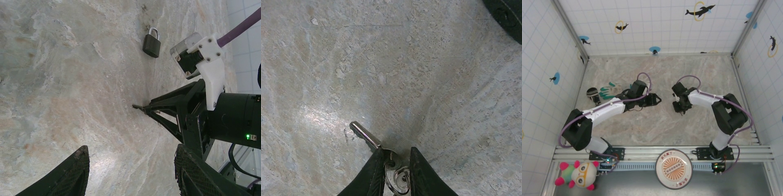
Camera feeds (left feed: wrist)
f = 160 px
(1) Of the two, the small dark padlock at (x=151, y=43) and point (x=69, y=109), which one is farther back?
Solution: small dark padlock at (x=151, y=43)
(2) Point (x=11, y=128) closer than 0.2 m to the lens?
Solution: Yes
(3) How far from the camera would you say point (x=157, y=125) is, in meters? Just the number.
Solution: 0.279
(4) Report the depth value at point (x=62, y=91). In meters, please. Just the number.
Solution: 0.184
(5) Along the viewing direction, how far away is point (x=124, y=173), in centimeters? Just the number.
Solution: 23.3
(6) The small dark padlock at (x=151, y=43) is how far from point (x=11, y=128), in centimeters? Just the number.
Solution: 22.2
